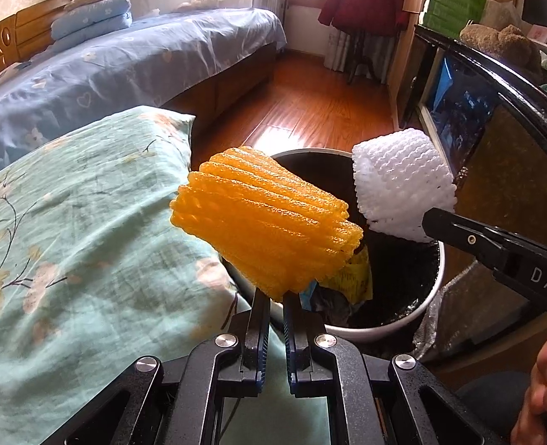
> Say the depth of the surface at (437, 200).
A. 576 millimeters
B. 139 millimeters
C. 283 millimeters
B
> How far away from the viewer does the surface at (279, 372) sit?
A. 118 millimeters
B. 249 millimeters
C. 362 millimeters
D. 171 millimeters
A
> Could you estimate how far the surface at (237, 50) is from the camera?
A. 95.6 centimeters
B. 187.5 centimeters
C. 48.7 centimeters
A
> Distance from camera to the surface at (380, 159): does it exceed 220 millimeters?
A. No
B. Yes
A
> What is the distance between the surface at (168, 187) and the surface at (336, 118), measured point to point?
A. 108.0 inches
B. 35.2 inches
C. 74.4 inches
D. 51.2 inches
D
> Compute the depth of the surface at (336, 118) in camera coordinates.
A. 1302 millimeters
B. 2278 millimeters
A
